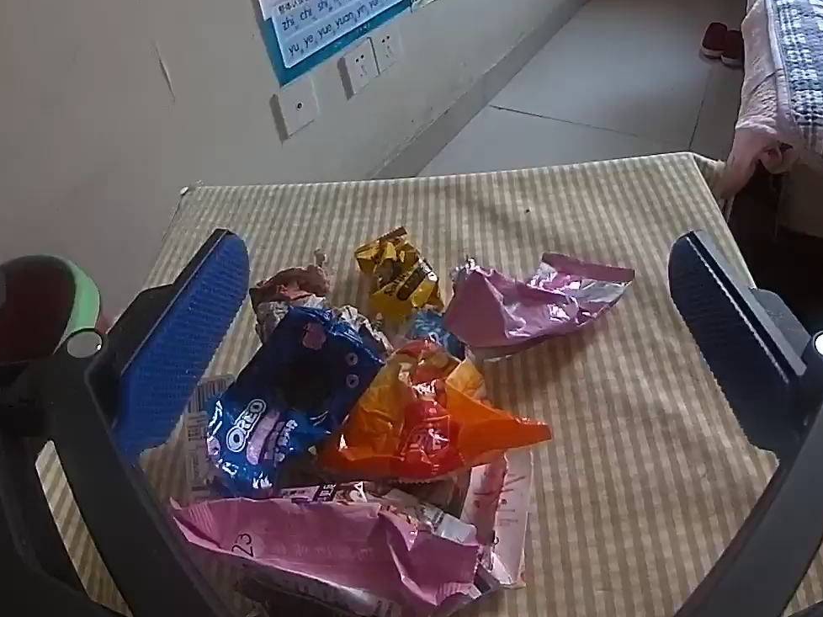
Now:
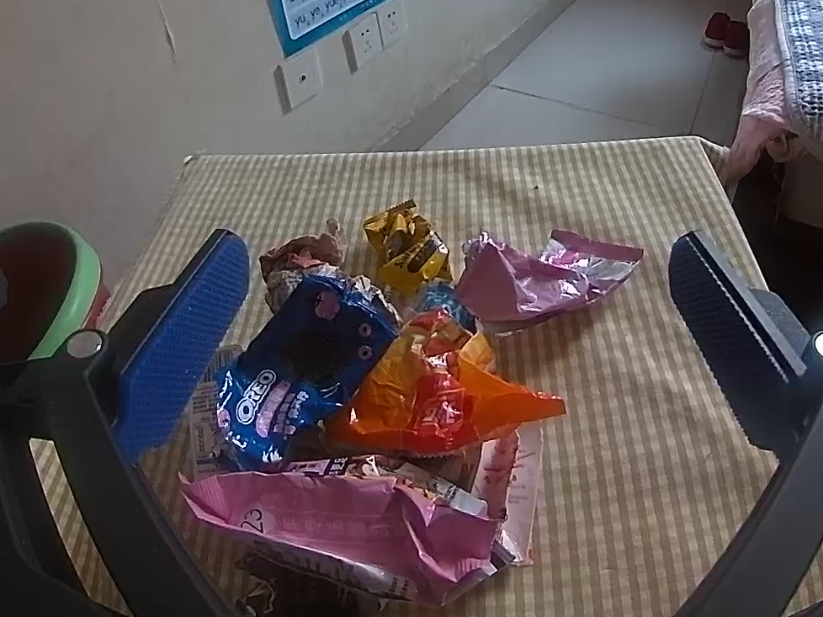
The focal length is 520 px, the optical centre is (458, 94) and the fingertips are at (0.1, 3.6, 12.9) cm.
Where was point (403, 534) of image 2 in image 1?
[387, 558]
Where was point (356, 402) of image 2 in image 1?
[345, 430]
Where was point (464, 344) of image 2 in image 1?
[451, 371]
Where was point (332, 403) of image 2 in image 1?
[321, 431]
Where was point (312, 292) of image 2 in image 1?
[299, 323]
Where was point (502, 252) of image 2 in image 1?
[489, 278]
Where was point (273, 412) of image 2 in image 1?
[263, 440]
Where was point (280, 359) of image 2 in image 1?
[269, 388]
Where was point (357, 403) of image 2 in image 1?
[346, 430]
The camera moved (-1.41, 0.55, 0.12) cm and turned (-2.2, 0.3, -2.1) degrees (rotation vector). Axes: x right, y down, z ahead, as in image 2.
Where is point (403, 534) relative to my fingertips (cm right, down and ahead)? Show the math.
Same point in image 1: (387, 558)
Lens distortion: too large to triangulate
Estimated depth ≈ 14.9 cm
Right of the camera ≈ -2.2 cm
Down from the camera ≈ 17.4 cm
From the fingertips = (right, down, depth) - fingertips = (-2.2, 17.4, 14.9) - (0.1, 3.6, 12.9) = (-2.3, 13.8, 2.0) cm
Between the fingers? no
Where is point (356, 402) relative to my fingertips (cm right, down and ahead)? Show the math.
Same point in image 1: (345, 430)
Lens distortion: too large to triangulate
Estimated depth ≈ 23.4 cm
Right of the camera ≈ -5.3 cm
Down from the camera ≈ 16.2 cm
From the fingertips = (right, down, depth) - fingertips = (-5.3, 16.2, 23.4) - (0.1, 3.6, 12.9) = (-5.4, 12.6, 10.5) cm
Between the fingers? no
